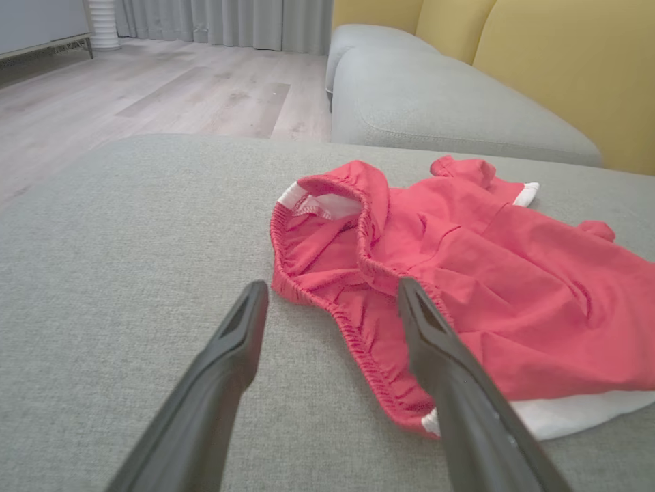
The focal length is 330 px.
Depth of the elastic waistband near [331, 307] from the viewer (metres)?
About 0.196 m

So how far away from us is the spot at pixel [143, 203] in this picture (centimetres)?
About 30.4 cm

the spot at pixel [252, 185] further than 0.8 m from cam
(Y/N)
N

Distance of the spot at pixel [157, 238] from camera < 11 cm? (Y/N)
N

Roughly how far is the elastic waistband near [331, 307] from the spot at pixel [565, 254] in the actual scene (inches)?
About 7.4 in

